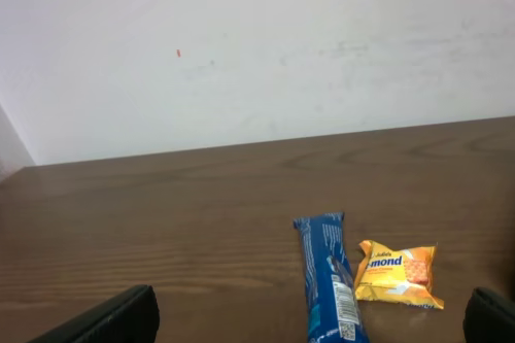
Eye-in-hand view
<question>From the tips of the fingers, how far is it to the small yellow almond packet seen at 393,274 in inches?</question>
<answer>7.9 in</answer>
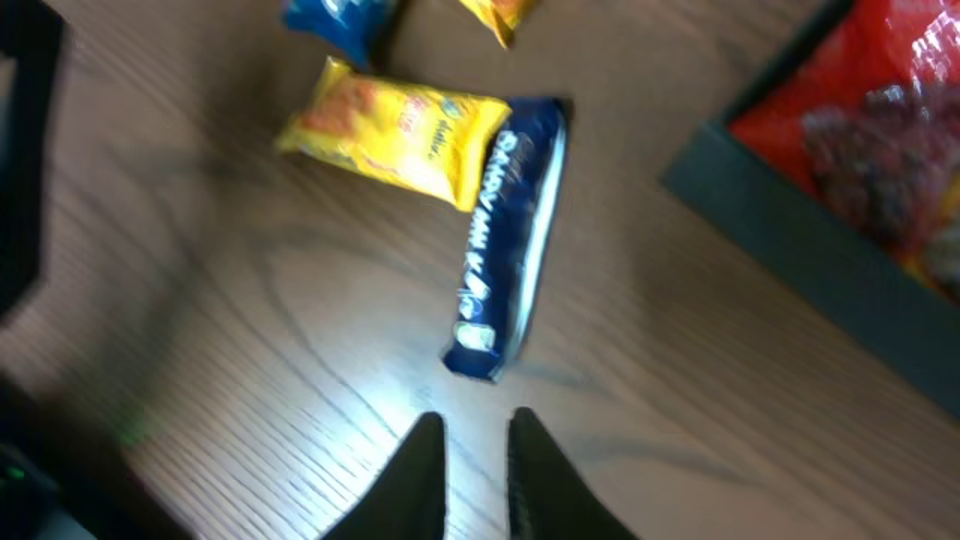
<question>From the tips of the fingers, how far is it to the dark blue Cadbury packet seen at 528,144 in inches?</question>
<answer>7.1 in</answer>
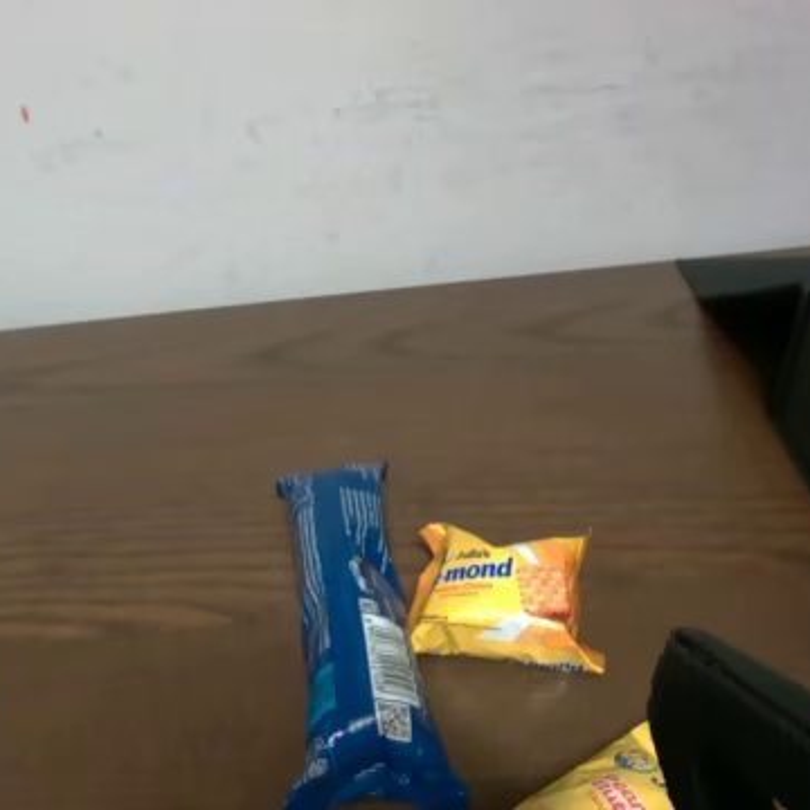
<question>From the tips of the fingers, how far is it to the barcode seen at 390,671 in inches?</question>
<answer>6.2 in</answer>
